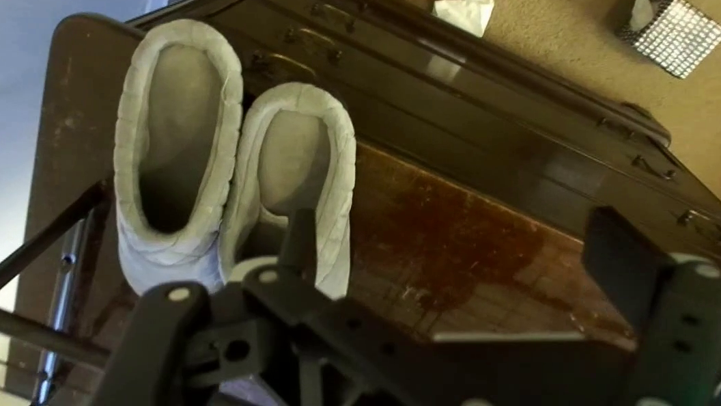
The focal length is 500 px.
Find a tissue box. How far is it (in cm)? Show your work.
Position in the image: (670, 32)
Opposite edges: (634, 6), (705, 57)
Apparent size = sqrt((705 - 634)^2 + (57 - 6)^2) = 87 px
Physical size: about 16.5 cm
Distance from the camera = focal length * physical size / apparent size = 500 * 16.5 / 87 = 94.8 cm
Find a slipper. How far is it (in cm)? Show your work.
Position in the image: (178, 124)
Opposite edges: (114, 151), (233, 165)
Apparent size = sqrt((233 - 114)^2 + (165 - 151)^2) = 120 px
Physical size: about 8.5 cm
Distance from the camera = focal length * physical size / apparent size = 500 * 8.5 / 120 = 35.4 cm
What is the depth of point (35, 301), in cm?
49.9
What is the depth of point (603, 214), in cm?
15.0
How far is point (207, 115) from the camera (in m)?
0.37
